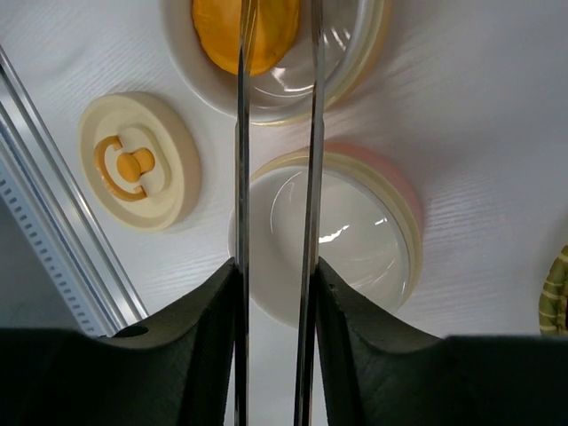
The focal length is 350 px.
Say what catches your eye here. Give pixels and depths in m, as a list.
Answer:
- orange knob (138,160): 0.273 m
- empty pink bowl (354,231): 0.227 m
- orange ball (219,34): 0.188 m

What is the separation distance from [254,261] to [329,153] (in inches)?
3.57

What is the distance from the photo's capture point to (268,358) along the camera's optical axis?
1.056ft

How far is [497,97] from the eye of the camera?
179 millimetres

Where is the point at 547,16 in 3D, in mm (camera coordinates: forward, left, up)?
(161, -122, 93)

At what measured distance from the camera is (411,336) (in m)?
0.070

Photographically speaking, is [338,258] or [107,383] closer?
[107,383]

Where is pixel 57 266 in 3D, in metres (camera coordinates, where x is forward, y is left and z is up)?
(0.409, 0.269, -0.060)

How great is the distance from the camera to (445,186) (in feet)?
0.675

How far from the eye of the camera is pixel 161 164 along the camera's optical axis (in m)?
0.267

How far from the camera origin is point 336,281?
0.112 meters

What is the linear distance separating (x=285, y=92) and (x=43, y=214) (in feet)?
1.079

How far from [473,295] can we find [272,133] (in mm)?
170

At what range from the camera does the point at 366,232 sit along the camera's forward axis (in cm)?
22.4

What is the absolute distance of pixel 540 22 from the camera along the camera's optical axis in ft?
0.532

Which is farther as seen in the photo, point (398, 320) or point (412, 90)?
point (412, 90)

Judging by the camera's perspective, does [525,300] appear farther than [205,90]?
Yes

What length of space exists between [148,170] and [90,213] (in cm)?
12.3
